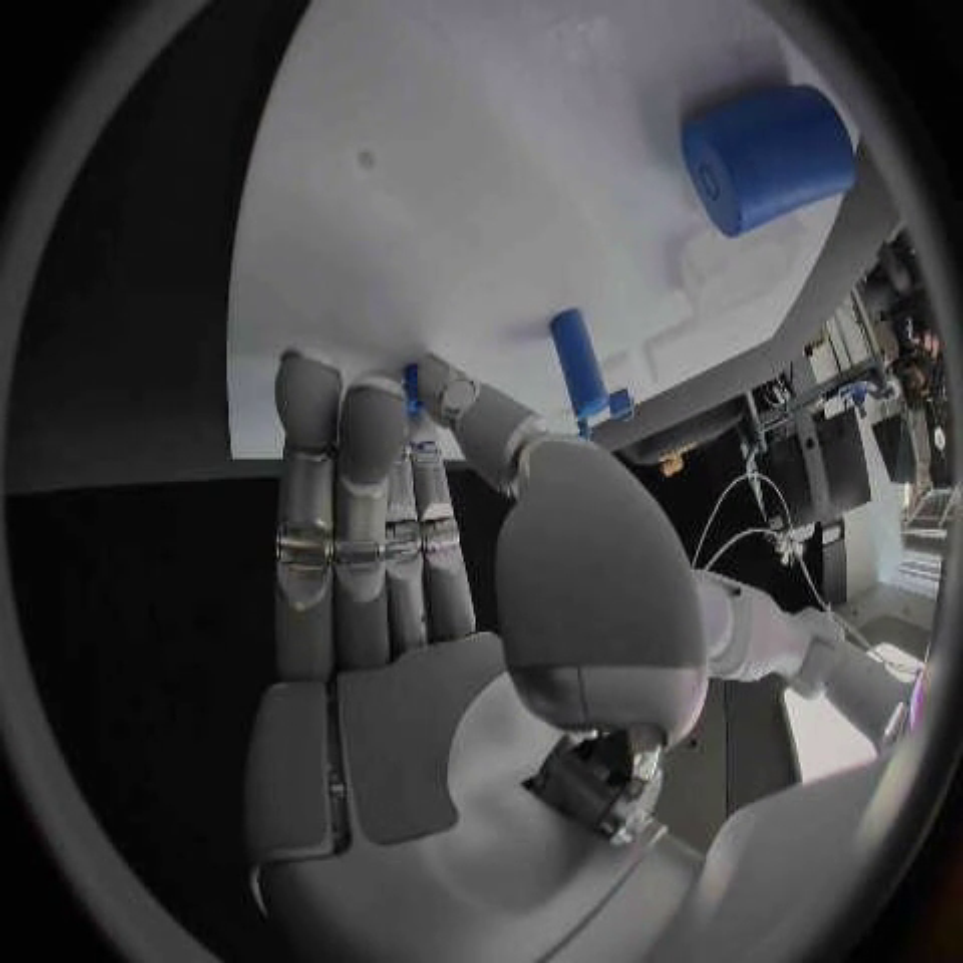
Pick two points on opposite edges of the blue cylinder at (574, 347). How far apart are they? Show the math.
True span ≈ 4.4 cm
Opposite edges: (564, 311), (593, 413)
Span in the image = √((593 - 564)² + (413 - 311)²) = 106 px
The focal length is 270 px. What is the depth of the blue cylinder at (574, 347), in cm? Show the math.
Distance = focal length × true span / span in the image = 270 × 4.4 / 106 = 11.2 cm
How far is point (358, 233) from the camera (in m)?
0.068
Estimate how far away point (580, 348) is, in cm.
11.1
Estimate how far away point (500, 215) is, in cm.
7.5
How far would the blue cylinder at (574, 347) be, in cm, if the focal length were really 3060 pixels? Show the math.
Distance = focal length × true span / span in the image = 3060 × 4.4 / 106 = 127.0 cm
